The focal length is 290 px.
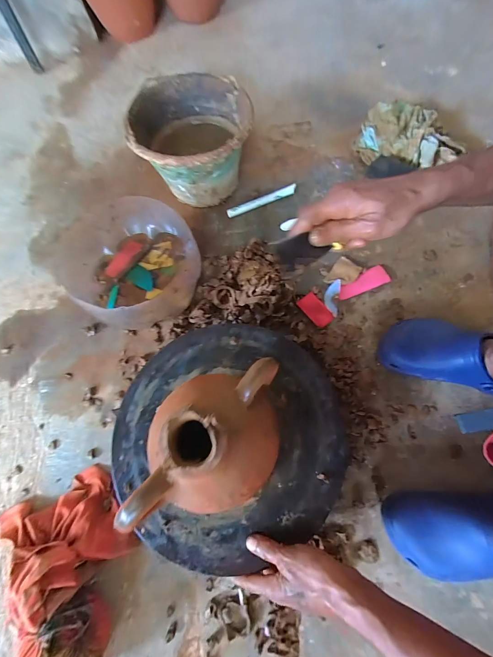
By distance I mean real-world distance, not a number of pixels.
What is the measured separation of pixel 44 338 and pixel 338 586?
64.1cm

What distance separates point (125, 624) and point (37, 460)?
0.29m

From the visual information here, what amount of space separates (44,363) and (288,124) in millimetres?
822

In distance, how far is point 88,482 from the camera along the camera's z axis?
1.631 feet

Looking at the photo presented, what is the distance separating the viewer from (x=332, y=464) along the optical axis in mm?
402

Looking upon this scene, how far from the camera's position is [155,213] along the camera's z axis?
23.20 inches

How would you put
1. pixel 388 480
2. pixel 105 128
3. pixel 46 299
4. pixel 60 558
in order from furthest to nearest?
1. pixel 105 128
2. pixel 46 299
3. pixel 388 480
4. pixel 60 558

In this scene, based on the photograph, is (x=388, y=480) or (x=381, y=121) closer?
(x=388, y=480)

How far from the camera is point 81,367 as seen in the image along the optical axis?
57.4cm

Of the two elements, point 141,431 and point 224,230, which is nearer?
point 141,431

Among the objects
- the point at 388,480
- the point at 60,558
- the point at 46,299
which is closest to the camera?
the point at 60,558

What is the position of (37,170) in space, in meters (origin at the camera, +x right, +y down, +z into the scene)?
(-0.555, -0.422, 0.793)

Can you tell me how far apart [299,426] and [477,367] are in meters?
0.29

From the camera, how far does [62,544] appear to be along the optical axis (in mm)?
430

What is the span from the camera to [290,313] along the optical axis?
563 mm

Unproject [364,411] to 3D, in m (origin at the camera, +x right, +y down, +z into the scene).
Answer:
(0.207, 0.144, 0.498)

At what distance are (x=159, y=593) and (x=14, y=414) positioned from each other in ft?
1.31

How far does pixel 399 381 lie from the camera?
51.4cm

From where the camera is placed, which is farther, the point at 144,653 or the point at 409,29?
the point at 409,29

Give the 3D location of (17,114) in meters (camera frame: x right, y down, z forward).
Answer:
(-0.695, -0.653, 0.906)

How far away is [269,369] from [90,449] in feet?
1.33

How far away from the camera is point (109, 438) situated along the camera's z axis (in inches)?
20.69

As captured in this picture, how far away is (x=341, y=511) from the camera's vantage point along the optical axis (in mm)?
453
